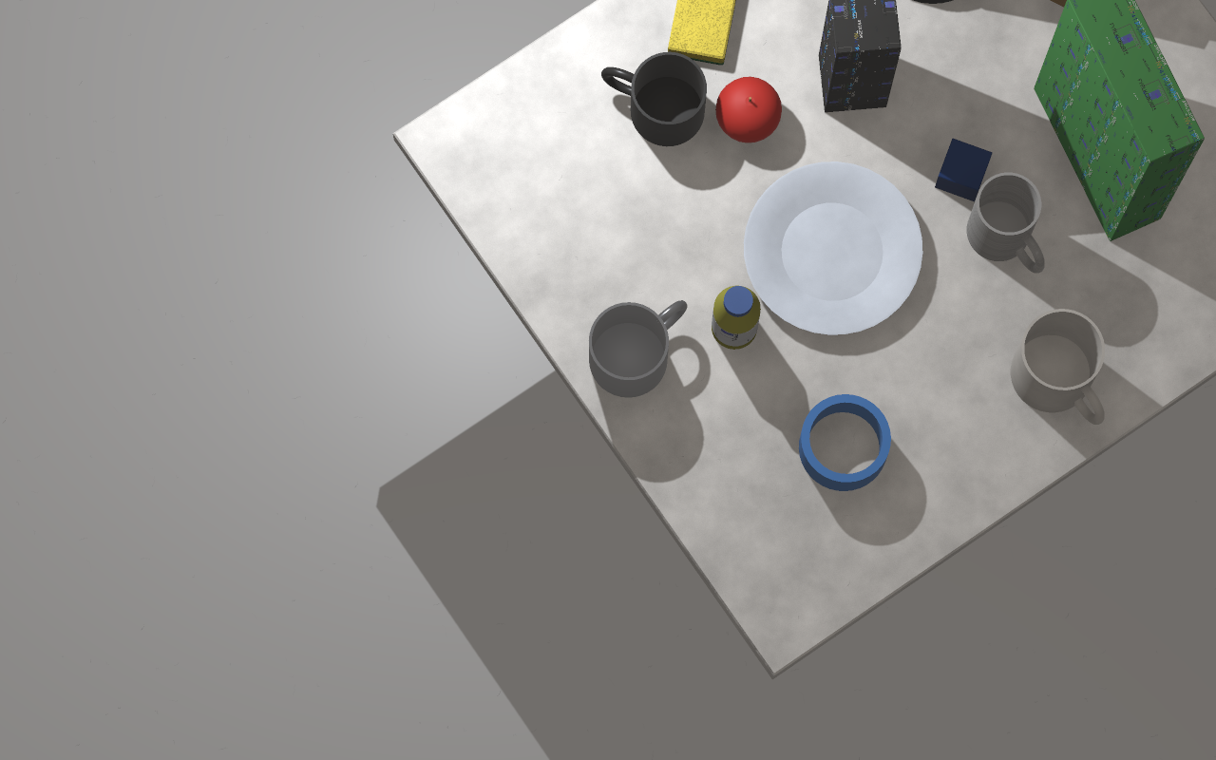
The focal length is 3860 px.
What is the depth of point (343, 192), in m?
4.753
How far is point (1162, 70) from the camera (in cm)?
383.9
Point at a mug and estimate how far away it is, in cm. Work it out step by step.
Position in the image: (1006, 220)
Endpoints: (1001, 173), (1006, 259)
Size in pixels = √((1006 - 1001)² + (259 - 173)²) = 86 px
Actual size ≈ 9.6 cm
Distance from the camera = focal length · actual size / size in pixels = 3860 · 9.6 / 86 = 430.9 cm
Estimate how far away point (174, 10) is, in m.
4.804
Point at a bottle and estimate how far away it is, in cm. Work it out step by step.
Position in the image: (735, 317)
Endpoints: (712, 314), (758, 320)
Size in pixels = √((758 - 712)² + (320 - 314)²) = 46 px
Actual size ≈ 4.8 cm
Distance from the camera = focal length · actual size / size in pixels = 3860 · 4.8 / 46 = 402.8 cm
